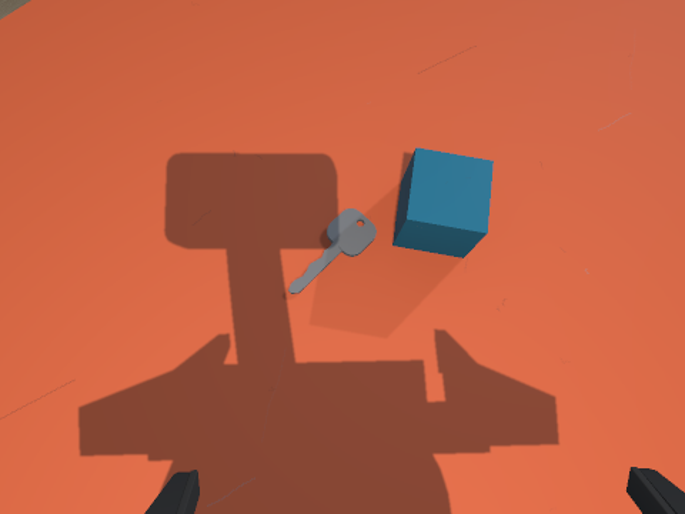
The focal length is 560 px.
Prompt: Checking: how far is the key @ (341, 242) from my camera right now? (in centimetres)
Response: Estimated at 28.2 centimetres.

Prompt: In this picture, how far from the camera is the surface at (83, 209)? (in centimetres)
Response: 27.9 centimetres.

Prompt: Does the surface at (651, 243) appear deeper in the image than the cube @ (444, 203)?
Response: yes

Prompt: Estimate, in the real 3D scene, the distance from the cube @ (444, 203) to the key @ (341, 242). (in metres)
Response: About 0.056 metres apart.

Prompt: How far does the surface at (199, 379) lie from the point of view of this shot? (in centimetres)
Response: Roughly 25.9 centimetres.

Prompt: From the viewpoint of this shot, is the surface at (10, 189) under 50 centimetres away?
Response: yes

